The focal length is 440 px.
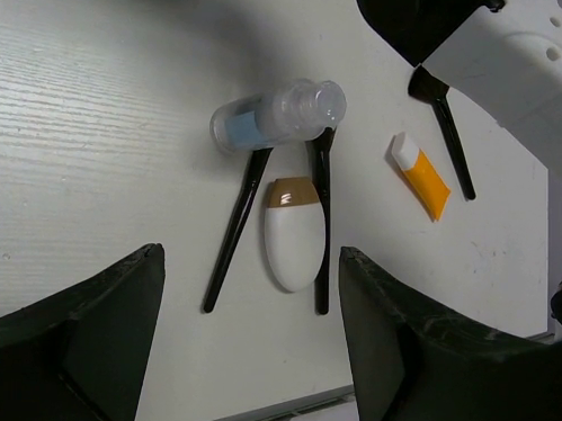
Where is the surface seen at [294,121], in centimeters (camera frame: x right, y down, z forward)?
(0.8, -5.6, 27.8)

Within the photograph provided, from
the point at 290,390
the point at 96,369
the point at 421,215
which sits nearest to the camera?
the point at 96,369

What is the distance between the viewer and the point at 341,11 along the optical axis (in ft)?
1.45

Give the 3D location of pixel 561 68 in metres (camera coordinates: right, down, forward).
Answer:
(0.144, -0.073, 0.229)

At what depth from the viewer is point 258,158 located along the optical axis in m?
0.37

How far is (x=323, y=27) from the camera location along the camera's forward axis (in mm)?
427

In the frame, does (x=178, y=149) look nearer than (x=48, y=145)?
No

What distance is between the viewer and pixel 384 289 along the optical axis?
0.336 feet

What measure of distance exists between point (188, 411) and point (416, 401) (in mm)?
308

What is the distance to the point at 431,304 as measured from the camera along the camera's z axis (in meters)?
0.10

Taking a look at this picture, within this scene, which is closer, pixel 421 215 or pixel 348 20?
pixel 348 20

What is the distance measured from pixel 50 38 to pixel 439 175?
1.446 feet

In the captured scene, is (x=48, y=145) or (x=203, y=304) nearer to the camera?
(x=48, y=145)

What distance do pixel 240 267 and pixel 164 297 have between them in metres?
0.07

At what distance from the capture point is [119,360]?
106 millimetres

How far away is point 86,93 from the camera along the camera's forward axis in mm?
291

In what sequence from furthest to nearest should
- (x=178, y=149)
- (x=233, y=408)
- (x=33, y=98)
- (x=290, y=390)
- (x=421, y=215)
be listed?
(x=421, y=215)
(x=290, y=390)
(x=233, y=408)
(x=178, y=149)
(x=33, y=98)

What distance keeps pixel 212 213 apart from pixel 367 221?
18.4 cm

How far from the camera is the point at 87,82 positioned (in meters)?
0.29

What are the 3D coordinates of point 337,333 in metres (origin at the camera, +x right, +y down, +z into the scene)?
(0.055, 0.121, 0.437)

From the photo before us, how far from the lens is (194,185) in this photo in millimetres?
341

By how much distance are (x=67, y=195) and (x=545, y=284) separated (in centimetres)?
74.2

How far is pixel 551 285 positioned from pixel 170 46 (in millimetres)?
751
